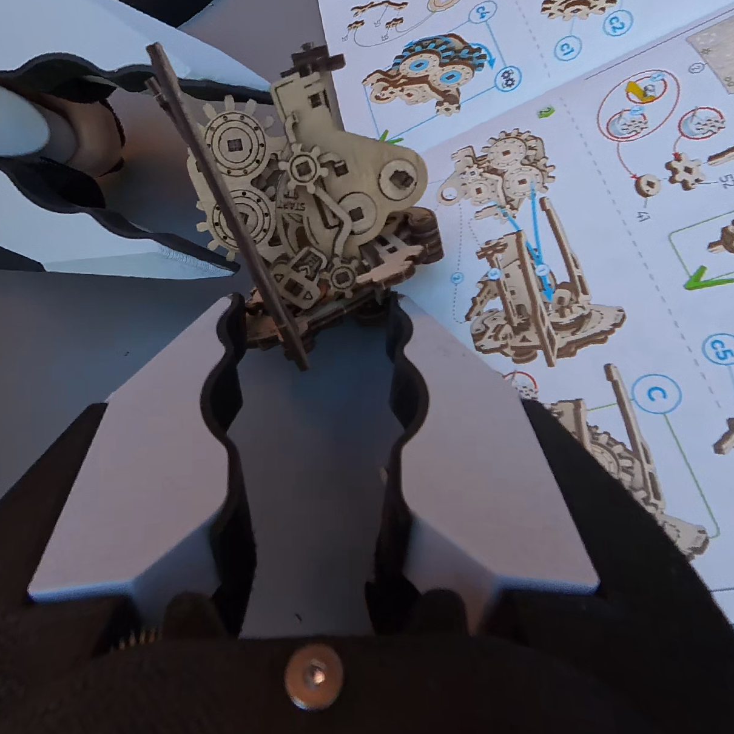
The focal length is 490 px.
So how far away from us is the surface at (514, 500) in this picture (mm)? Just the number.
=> 77
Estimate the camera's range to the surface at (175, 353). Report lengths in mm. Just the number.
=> 102
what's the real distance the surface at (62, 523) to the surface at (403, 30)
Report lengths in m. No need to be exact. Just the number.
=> 0.21
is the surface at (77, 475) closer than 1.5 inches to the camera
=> no
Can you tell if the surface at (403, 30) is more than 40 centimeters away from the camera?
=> no
